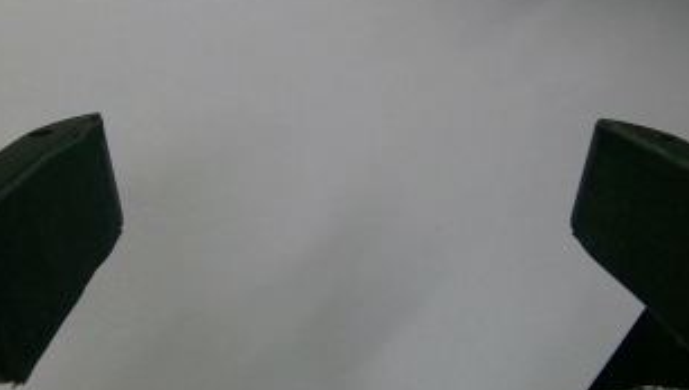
Who's closer to the camera, point (x=364, y=330) or point (x=270, y=142)?
Answer: Point (x=364, y=330)
Who's closer to the camera, point (x=629, y=225) or point (x=474, y=158)?
Answer: Point (x=629, y=225)
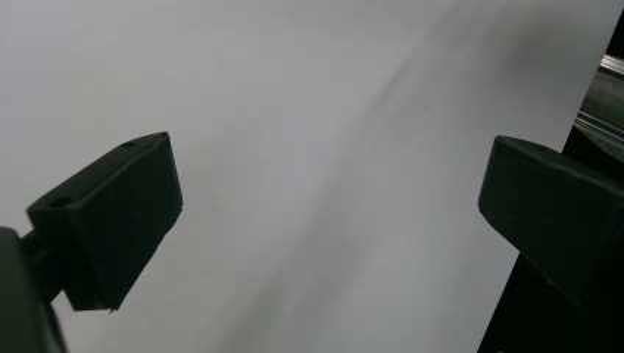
Who's closer to the camera, point (x=583, y=265) or point (x=31, y=197)?
Answer: Point (x=583, y=265)
Who's closer to the camera, point (x=222, y=52) or point (x=442, y=305)?
Answer: Point (x=442, y=305)
